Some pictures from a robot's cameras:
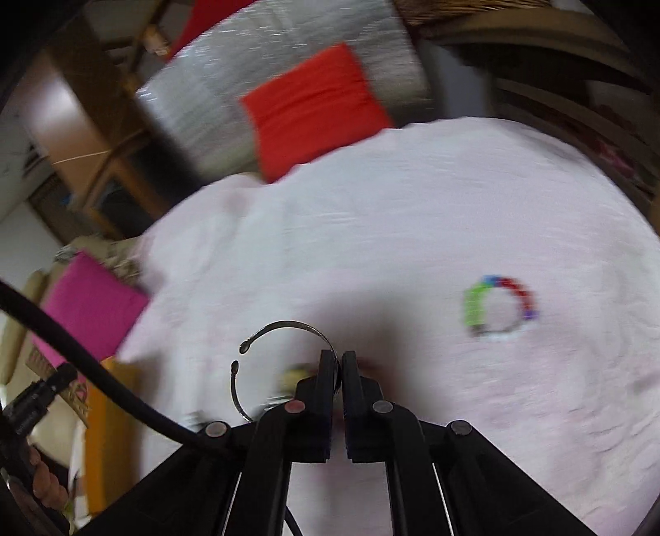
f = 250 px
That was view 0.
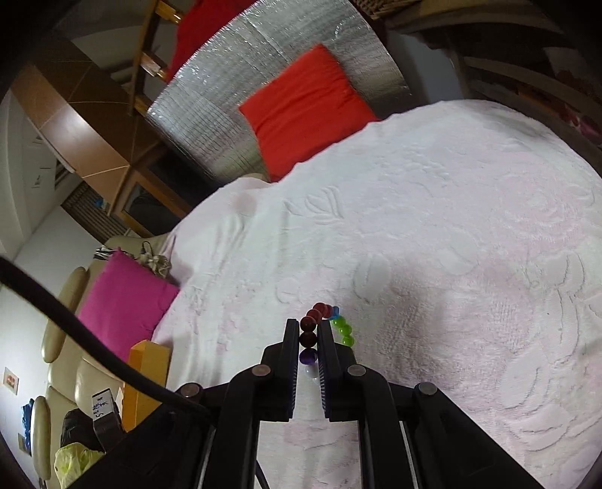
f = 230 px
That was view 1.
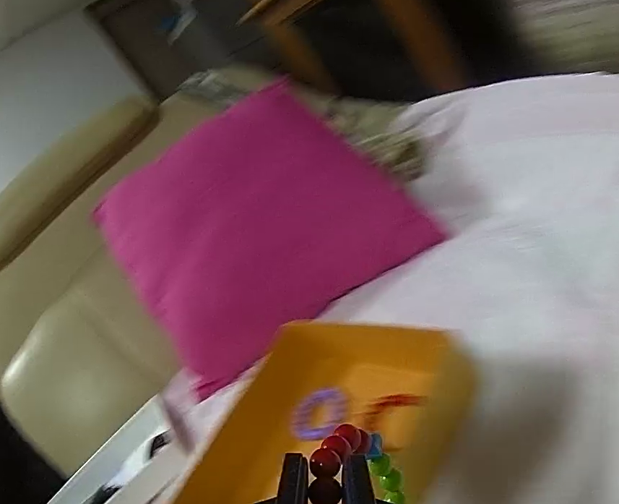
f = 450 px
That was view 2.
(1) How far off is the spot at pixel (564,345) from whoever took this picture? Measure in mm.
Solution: about 299 mm
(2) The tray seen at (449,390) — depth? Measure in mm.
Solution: about 278 mm
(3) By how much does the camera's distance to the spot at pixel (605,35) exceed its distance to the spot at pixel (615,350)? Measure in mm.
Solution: about 442 mm
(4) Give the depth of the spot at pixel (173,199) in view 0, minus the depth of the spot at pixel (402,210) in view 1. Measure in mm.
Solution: 589 mm
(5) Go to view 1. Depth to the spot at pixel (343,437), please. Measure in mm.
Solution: about 157 mm
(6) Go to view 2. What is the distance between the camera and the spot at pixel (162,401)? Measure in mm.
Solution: about 580 mm
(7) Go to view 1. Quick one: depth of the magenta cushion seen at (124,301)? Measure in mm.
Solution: about 590 mm
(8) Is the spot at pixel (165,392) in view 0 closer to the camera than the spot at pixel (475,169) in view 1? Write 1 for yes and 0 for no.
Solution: 0
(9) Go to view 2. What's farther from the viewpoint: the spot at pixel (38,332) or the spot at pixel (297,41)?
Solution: the spot at pixel (297,41)
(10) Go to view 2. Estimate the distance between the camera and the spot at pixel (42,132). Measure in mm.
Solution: about 3581 mm
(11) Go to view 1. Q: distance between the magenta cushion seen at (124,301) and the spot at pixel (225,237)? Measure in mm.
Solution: about 434 mm
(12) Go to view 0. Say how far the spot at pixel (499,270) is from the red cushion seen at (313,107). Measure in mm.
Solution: about 669 mm
